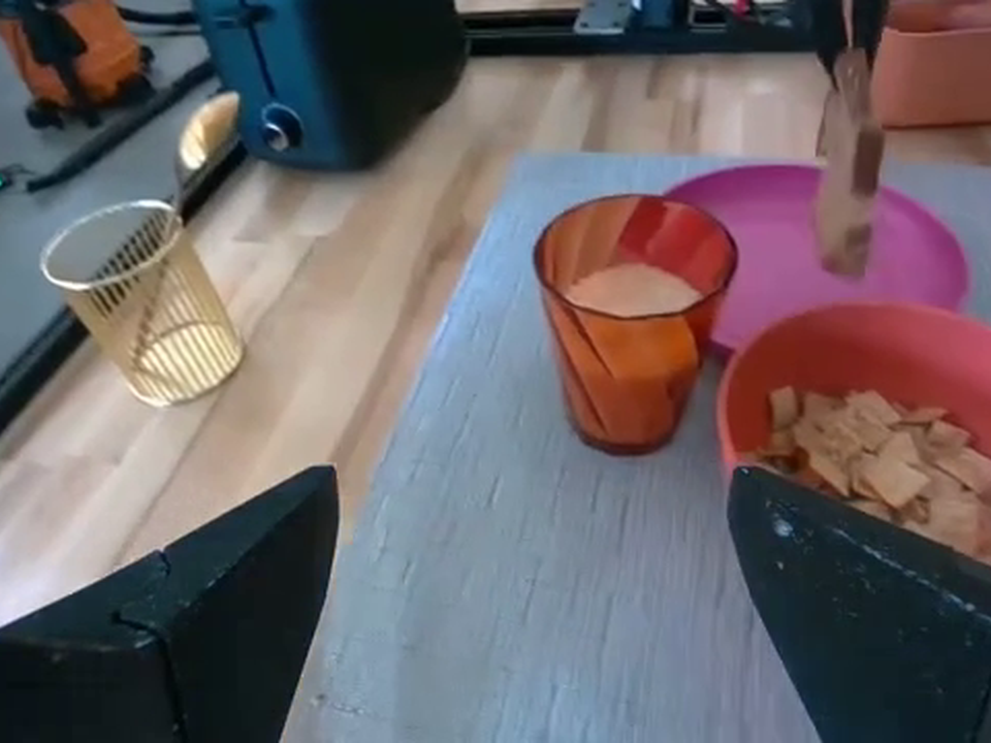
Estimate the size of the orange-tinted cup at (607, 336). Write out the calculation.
Real span ≈ 12.4 cm
Opposite edges: (576, 429), (655, 197)
Span in pixels = sqrt((655 - 576)^2 + (429 - 197)^2) = 245 px
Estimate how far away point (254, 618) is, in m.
0.076
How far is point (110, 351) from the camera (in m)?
0.406
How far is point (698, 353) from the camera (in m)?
0.302
